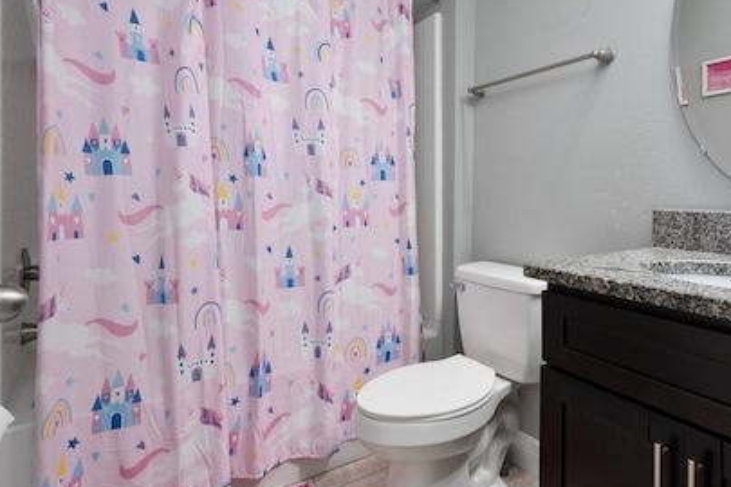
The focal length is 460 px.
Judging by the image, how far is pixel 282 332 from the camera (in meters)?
1.74

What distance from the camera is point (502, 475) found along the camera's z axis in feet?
5.74

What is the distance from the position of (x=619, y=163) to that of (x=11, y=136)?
1.88 m

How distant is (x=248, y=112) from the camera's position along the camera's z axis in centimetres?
161

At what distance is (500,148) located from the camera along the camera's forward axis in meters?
1.78

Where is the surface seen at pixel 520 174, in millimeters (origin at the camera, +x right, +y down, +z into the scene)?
(599, -269, 1698)

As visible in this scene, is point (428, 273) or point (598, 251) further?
point (428, 273)

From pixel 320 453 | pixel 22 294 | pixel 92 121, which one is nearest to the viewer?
pixel 22 294

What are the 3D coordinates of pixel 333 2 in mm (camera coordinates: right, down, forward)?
(-122, -953, 1757)

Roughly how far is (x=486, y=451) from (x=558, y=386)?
29.7 inches

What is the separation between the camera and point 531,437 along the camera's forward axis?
5.67ft

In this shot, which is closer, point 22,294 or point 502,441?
point 22,294

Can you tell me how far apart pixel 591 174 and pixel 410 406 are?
0.91 meters

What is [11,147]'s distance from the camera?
154 cm

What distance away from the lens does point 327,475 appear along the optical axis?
1871 mm

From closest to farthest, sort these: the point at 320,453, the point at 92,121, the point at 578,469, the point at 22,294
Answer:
1. the point at 22,294
2. the point at 578,469
3. the point at 92,121
4. the point at 320,453

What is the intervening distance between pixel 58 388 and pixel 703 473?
1552 mm

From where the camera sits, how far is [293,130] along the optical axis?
1.71m

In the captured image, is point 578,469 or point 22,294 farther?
point 578,469

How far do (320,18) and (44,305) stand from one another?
1.28m

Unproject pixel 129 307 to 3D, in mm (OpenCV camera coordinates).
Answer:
(-685, 176, 1504)

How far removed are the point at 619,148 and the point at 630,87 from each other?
0.62ft

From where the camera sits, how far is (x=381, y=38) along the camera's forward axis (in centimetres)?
186
